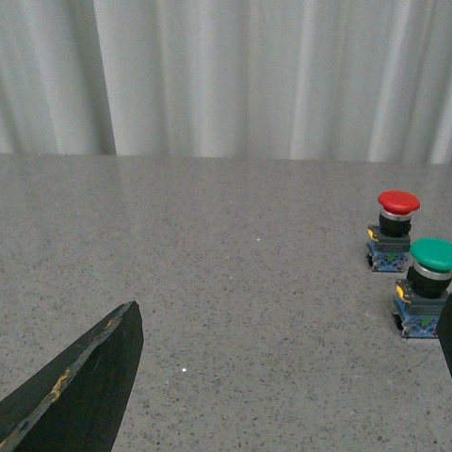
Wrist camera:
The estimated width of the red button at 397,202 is 1.4 inches.
